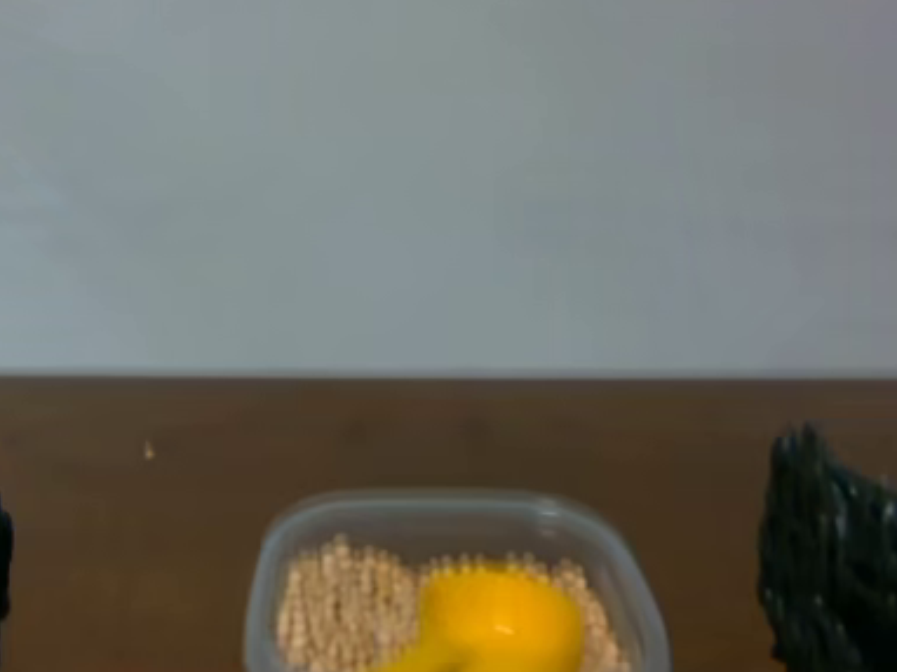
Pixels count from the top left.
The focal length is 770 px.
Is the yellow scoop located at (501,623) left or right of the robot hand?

Pretty sure it's right.

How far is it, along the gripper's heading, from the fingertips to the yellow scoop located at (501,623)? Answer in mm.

143 mm in the pointing direction.

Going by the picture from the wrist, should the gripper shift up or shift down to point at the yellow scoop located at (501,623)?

The answer is down.

